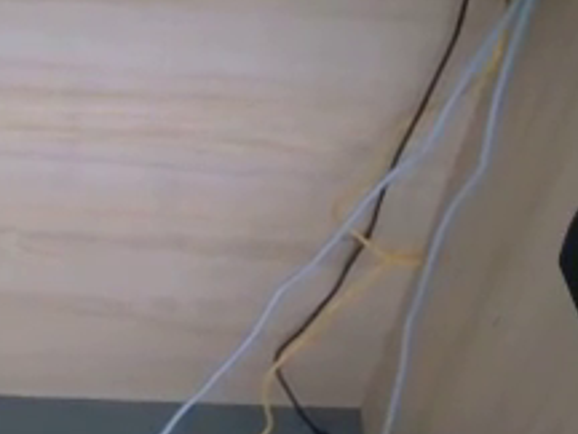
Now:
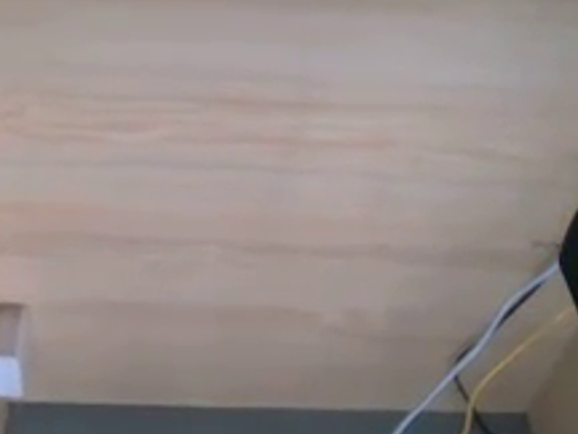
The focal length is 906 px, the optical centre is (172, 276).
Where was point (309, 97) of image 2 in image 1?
[77, 84]
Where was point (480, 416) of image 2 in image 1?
[304, 410]
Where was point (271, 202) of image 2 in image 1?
[60, 189]
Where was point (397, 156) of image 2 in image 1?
[176, 145]
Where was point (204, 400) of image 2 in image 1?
[34, 389]
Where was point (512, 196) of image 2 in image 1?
[299, 188]
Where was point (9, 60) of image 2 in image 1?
out of view
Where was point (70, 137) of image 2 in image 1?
out of view
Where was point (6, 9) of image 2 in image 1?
out of view
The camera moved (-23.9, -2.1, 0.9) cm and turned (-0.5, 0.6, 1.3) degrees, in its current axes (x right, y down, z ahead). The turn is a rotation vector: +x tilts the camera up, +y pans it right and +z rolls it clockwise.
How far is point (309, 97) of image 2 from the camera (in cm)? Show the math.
Match in image 1: (77, 84)
Lens distortion: small
Without the rotation = (77, 84) rotated by (0.5, -0.6, -1.3) degrees = (63, 78)
Disparity in x = 63 - 309 = -246 px
Pixels from centre = 63 - 172 = -109 px
Depth = (focal length * move right - pixels from centre * move ahead) / disparity = (906 * (-23.9) - (-109) * 0.9) / (-246) = (-21653.4 - (-98.1)) / (-246) = -21555.3 / (-246) = 87.6 cm
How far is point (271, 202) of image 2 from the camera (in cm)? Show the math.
Match in image 1: (60, 189)
Lens distortion: small
Without the rotation = (60, 189) rotated by (0.5, -0.6, -1.3) degrees = (48, 184)
Disparity in x = 48 - 271 = -223 px
Pixels from centre = 48 - 172 = -124 px
Depth = (focal length * move right - pixels from centre * move ahead) / disparity = (906 * (-23.9) - (-124) * 0.9) / (-223) = (-21653.4 - (-111.6)) / (-223) = -21541.8 / (-223) = 96.6 cm
